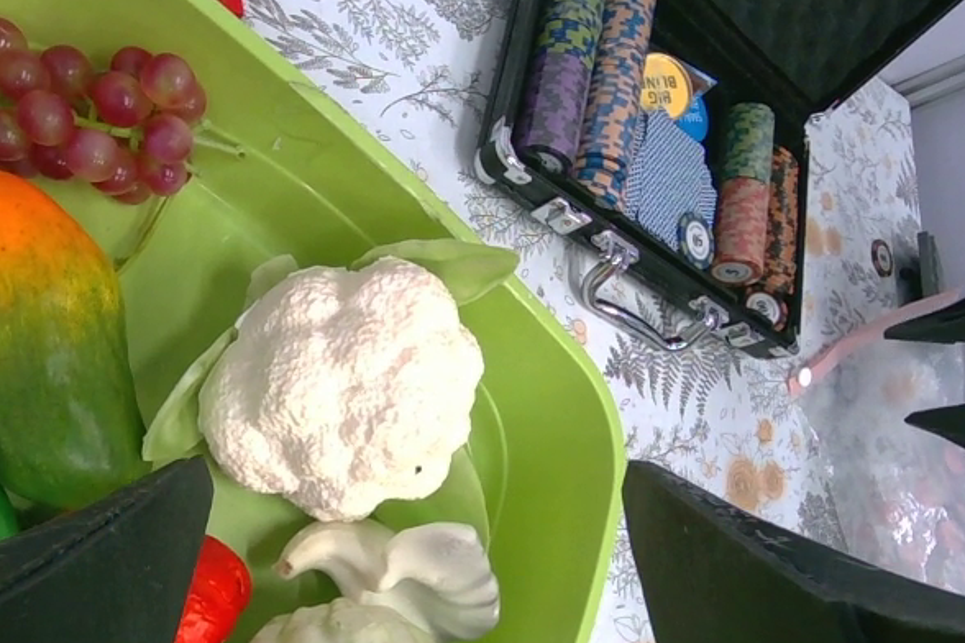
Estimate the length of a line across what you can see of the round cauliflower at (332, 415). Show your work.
True span ≈ 10.5 cm
Opposite edges: (286, 498), (416, 266)
Apparent span = √((416 - 286)² + (498 - 266)²) = 266 px
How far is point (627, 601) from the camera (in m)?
0.439
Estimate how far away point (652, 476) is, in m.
0.134
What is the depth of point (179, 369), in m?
0.299
